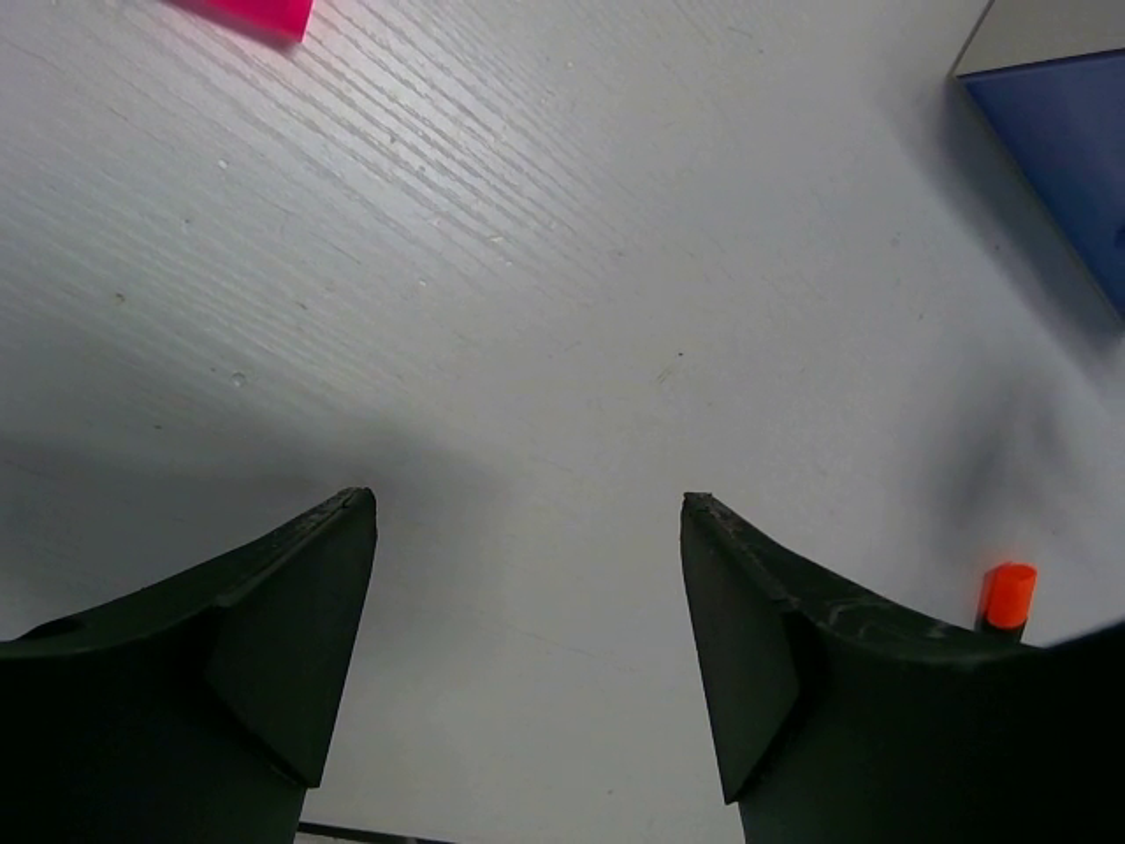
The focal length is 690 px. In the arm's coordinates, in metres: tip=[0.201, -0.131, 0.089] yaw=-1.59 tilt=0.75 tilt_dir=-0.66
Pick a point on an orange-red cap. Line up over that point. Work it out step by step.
Orange-red cap: at (1009, 584)
Where the gripper would land: (410, 416)
Offset right in the picture ≈ 0.340 m
Offset up in the picture ≈ -0.146 m
Picture right, in the arm's axes = (cos(yaw), sin(yaw)) = (cos(-1.59), sin(-1.59)) = (-0.019, -1.000)
Picture up, in the arm's axes = (-sin(yaw), cos(yaw)) = (1.000, -0.019)
Move = offset right * picture right + offset up * picture up = 0.340 * (-0.019, -1.000) + (-0.146) * (1.000, -0.019) = (-0.152, -0.337) m
Target = tip + move = (0.201, -0.131) + (-0.152, -0.337) = (0.049, -0.468) m
Length of the move = sqrt((-0.152)^2 + (-0.337)^2) = 0.370 m
Lined up before the move (within 0.02 m)? 0.370 >= 0.02, so no
